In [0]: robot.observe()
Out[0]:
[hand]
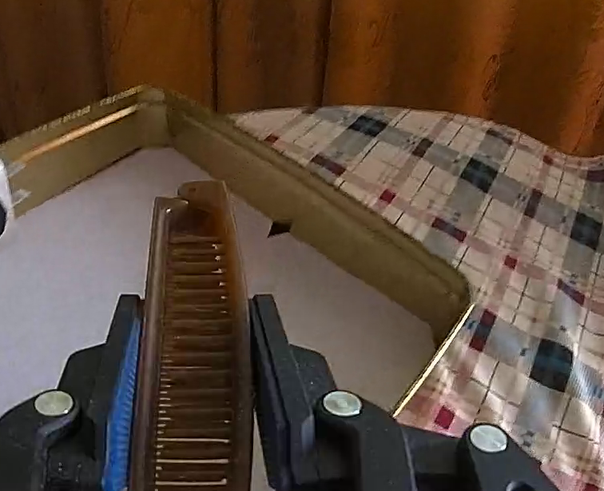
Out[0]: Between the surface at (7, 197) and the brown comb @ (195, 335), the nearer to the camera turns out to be the brown comb @ (195, 335).
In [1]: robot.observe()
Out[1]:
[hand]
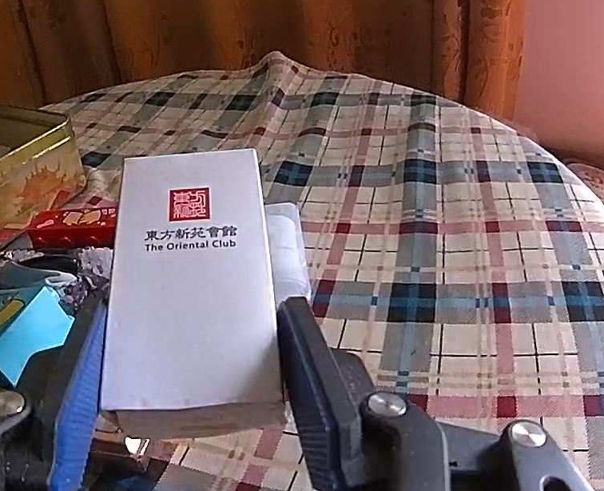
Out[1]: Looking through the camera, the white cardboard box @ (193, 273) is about eleven centimetres away.
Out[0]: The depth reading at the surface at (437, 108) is fifty-nine centimetres.
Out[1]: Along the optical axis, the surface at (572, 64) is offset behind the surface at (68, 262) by fifty-one centimetres.
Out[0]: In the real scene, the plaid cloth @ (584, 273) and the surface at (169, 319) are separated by twenty-four centimetres, point to point.
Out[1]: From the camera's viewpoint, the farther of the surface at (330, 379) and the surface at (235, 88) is the surface at (235, 88).
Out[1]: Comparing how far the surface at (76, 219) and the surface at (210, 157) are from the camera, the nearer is the surface at (210, 157).
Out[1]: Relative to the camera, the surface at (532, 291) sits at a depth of twenty centimetres.
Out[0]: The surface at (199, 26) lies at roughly sixty-three centimetres from the camera.
